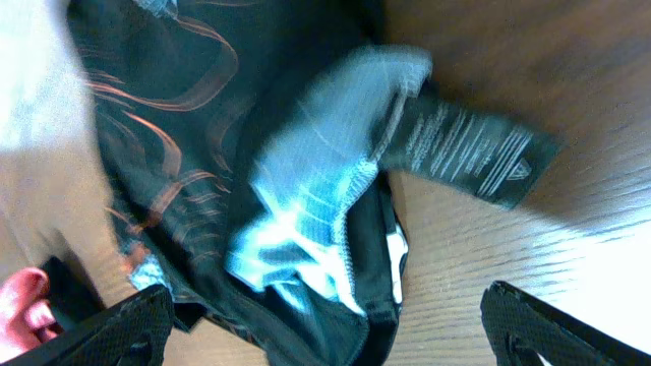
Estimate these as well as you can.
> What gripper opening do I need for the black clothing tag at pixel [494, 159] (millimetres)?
27 millimeters.
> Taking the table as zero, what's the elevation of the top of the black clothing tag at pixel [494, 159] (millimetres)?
19 millimeters.
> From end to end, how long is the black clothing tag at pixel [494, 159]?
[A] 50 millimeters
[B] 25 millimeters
[A] 50 millimeters
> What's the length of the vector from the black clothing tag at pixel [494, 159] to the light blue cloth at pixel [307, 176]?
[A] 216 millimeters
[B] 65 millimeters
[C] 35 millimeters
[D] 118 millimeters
[B] 65 millimeters
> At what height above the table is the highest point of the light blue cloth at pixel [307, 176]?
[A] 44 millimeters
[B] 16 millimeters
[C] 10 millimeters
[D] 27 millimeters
[A] 44 millimeters
